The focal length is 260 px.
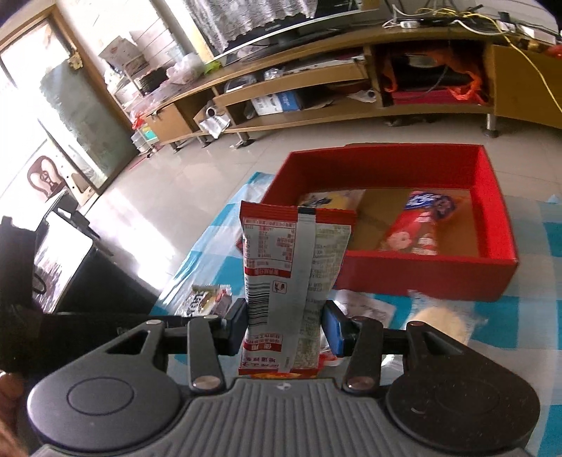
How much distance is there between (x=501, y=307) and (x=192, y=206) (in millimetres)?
1130

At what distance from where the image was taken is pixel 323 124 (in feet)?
3.505

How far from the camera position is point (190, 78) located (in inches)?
46.76

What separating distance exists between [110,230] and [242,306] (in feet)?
5.678

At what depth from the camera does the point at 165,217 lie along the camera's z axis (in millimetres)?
1170

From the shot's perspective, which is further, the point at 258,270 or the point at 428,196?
the point at 428,196

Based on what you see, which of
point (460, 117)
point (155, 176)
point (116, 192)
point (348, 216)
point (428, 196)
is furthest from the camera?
point (116, 192)

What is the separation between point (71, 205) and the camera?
1186 mm

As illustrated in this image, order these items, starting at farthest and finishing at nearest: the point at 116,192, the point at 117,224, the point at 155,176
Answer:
1. the point at 116,192
2. the point at 155,176
3. the point at 117,224

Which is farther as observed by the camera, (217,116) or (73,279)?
(217,116)

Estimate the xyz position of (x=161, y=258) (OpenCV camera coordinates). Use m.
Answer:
(-0.491, 0.055, 0.974)

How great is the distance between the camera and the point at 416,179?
321mm

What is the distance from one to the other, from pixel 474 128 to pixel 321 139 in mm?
627

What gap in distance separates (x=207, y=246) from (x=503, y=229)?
40.4 centimetres

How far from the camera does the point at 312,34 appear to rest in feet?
2.687

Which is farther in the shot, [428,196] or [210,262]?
[210,262]

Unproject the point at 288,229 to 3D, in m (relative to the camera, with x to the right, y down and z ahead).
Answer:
(0.002, -0.006, 0.105)

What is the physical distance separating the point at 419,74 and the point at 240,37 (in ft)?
2.534

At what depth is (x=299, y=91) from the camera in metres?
0.927

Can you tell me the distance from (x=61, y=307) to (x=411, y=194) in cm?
52.5

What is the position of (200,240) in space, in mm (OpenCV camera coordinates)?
(-142, -6, 434)

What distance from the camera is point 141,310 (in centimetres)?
40.1

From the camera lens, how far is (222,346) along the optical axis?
0.307 feet
